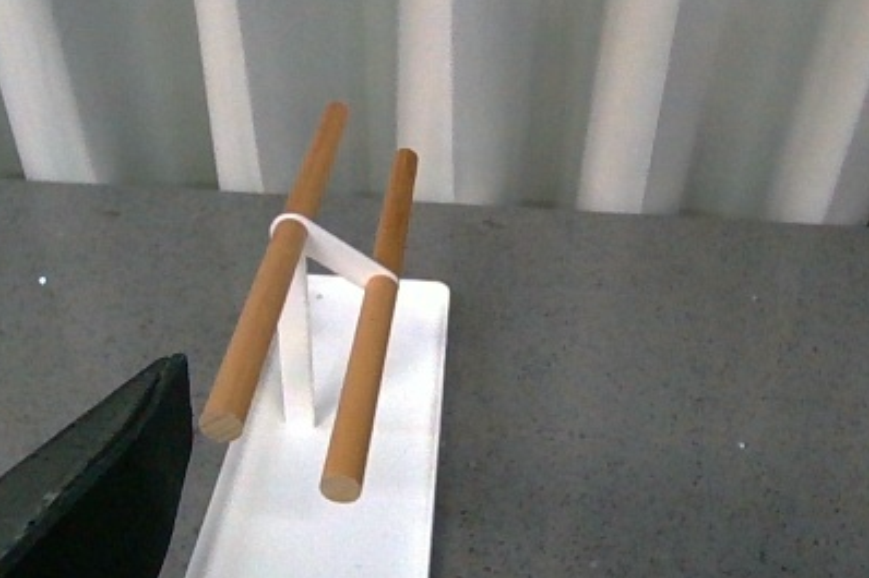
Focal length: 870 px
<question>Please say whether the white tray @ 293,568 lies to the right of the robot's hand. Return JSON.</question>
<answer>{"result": false}</answer>
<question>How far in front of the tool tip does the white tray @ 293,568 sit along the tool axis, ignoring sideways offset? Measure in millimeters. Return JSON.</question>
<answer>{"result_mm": 189}</answer>
